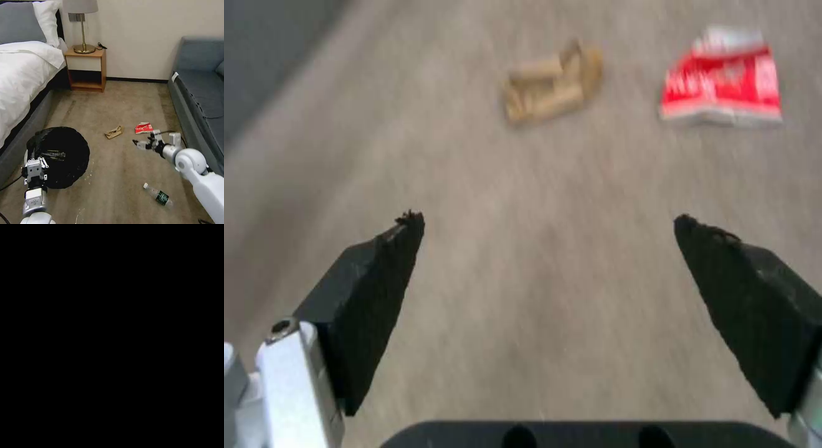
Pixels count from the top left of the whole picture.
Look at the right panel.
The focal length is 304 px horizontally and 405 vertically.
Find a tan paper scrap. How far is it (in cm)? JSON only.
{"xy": [551, 84], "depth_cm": 50.6}
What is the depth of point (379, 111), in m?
0.623
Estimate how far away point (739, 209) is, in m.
0.403
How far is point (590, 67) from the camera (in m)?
0.510
